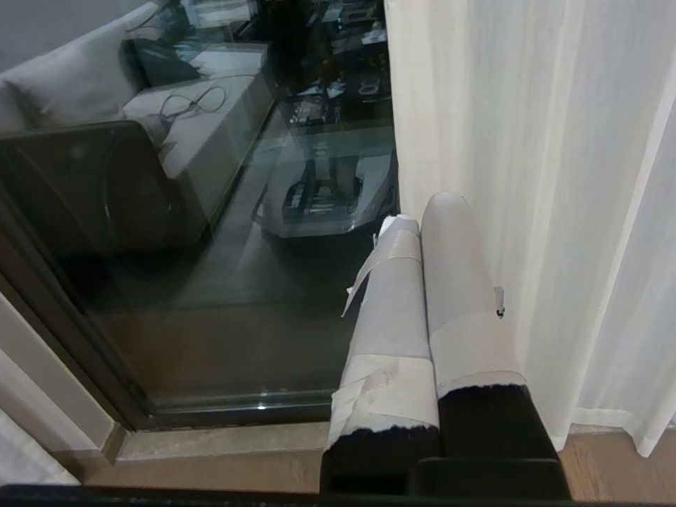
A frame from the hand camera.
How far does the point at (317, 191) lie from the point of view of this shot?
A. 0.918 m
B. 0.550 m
A
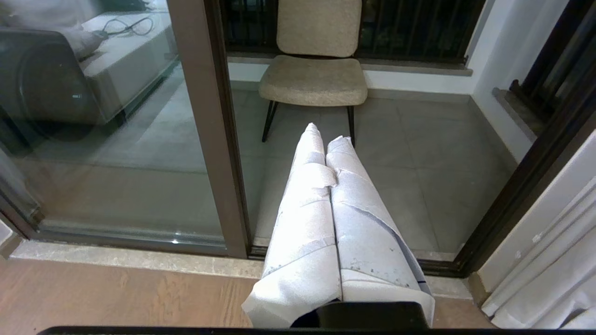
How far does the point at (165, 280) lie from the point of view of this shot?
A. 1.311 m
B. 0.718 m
A
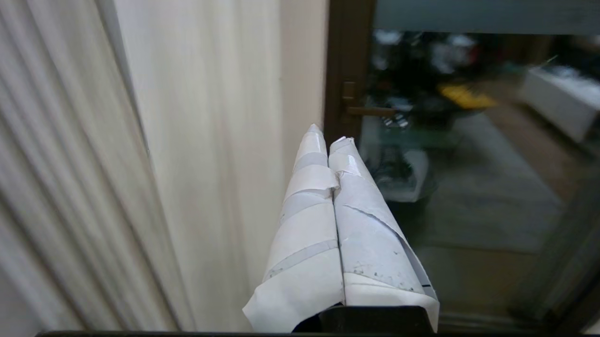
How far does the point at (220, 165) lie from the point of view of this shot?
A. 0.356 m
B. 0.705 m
B
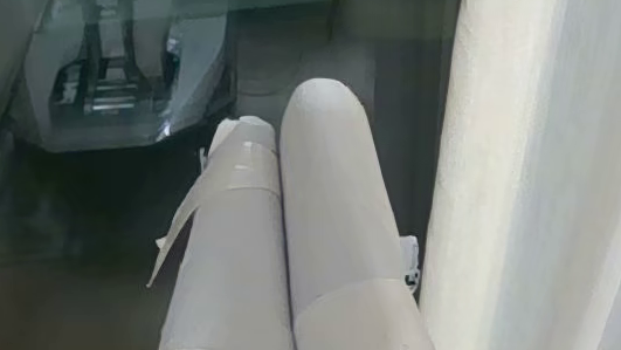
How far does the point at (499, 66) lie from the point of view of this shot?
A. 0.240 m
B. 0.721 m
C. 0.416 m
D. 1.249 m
B
